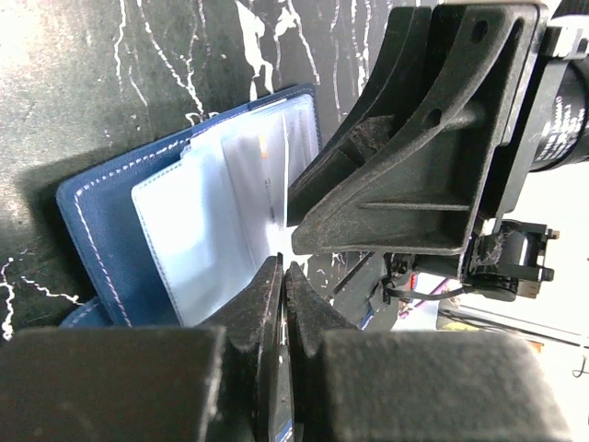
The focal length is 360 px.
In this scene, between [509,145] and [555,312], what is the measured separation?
25.39 inches

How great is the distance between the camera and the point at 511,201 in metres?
0.162

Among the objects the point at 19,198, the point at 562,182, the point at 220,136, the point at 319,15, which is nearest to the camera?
the point at 19,198

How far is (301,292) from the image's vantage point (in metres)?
0.108

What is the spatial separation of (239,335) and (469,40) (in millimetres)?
127

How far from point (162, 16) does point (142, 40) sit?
0.55 inches

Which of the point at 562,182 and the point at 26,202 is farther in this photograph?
the point at 562,182

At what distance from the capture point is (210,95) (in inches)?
6.17

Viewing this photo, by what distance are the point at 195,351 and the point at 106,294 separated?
0.104 m

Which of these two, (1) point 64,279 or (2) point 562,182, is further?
(2) point 562,182

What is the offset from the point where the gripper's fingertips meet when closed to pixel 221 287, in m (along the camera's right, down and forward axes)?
(-0.029, 0.011, 0.019)

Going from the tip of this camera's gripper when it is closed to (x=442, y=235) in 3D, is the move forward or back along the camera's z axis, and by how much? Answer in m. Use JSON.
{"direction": "forward", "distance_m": 0.020}

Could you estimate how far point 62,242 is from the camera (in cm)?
11.4

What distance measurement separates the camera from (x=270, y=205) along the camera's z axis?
191 mm

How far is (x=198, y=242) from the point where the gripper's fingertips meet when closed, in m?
0.038

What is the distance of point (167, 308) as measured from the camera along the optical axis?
0.475ft

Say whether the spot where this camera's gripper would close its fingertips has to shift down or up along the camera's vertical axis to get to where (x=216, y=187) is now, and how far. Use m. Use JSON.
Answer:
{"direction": "up", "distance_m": 0.035}

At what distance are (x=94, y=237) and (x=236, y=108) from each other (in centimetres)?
8.8

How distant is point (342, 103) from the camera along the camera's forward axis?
0.858ft

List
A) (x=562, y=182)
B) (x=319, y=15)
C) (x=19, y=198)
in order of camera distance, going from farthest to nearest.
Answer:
(x=562, y=182) → (x=319, y=15) → (x=19, y=198)

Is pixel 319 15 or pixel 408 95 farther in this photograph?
pixel 319 15

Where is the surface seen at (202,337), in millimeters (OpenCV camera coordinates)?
(-8, 11, 34)

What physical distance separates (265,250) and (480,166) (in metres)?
0.108

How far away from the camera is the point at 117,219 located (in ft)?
0.402

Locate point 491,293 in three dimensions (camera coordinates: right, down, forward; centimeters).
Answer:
(22.5, 7.7, 39.4)

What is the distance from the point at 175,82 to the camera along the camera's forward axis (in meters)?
0.141

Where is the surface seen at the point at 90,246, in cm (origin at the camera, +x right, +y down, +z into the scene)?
(-6.4, 0.7, 11.6)
